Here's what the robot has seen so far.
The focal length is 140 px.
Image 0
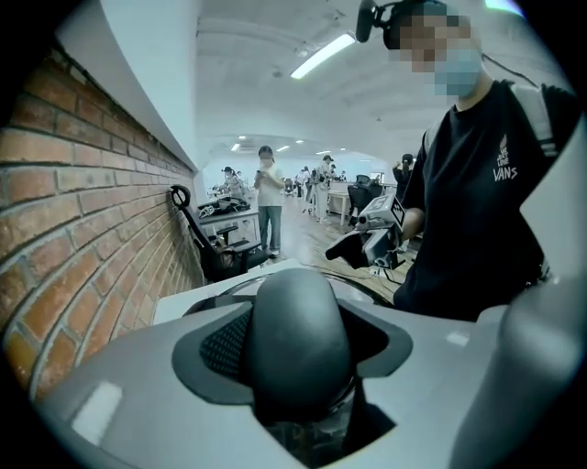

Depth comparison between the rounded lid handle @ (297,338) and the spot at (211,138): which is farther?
the spot at (211,138)
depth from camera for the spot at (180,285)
approx. 0.639 m
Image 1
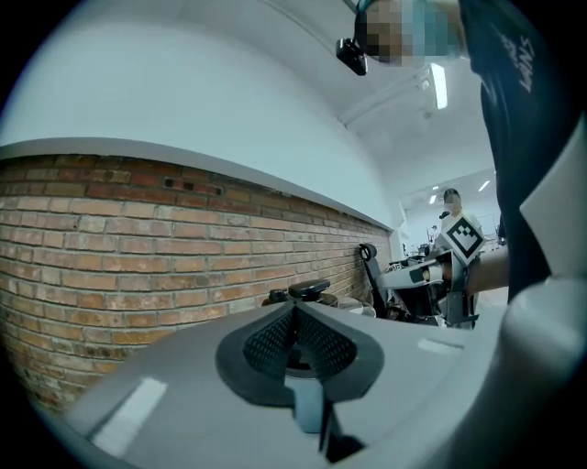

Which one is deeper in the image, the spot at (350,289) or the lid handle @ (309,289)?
the spot at (350,289)
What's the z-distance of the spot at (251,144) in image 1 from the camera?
approx. 0.480 m
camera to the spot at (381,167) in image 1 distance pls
approx. 2.545 m
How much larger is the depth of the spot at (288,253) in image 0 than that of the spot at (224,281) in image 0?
approx. 1.755 m
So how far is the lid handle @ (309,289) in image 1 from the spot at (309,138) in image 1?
approx. 0.940 m
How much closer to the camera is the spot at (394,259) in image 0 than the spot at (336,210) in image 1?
0.858 m
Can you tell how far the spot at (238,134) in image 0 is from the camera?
approx. 2.303 m
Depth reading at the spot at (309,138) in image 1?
approx. 0.806 m
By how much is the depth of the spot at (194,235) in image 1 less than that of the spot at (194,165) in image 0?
1.077 m
